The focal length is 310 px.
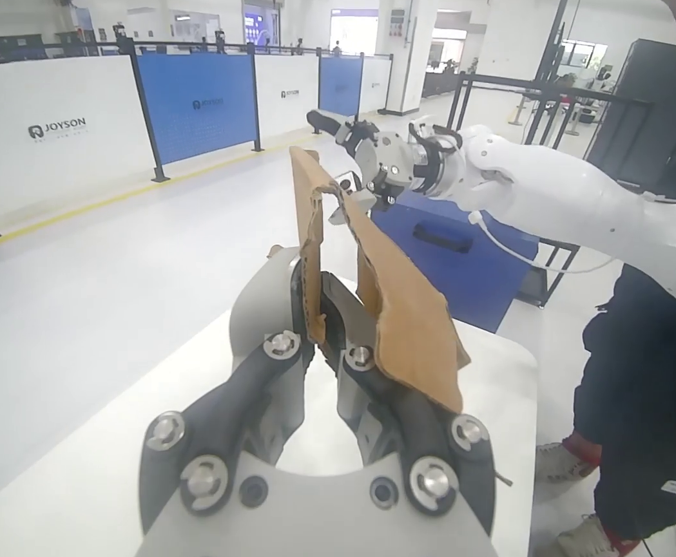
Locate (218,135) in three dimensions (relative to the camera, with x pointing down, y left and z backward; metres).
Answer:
(-1.623, 1.349, -3.388)

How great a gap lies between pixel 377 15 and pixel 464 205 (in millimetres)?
7056

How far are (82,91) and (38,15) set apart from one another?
391.5 centimetres

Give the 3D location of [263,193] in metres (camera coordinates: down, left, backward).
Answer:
(-0.819, 0.718, -2.929)

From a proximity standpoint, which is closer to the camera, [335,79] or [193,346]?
[193,346]

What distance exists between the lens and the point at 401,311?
91 millimetres

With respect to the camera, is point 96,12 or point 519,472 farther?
point 96,12

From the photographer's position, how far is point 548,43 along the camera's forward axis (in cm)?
248.0

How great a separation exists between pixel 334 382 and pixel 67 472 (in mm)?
396

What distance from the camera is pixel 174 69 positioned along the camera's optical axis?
2.71m

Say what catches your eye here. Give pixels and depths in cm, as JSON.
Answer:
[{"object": "carton", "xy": [401, 311], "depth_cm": 9.1}]

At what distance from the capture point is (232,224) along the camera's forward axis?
7.799ft

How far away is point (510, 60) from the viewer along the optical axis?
5.39 meters

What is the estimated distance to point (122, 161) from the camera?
104.40 inches

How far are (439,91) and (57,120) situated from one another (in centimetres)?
670.6

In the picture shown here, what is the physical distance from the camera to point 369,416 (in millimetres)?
80

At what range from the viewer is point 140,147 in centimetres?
274.4

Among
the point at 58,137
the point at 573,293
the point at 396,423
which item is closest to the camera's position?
the point at 396,423
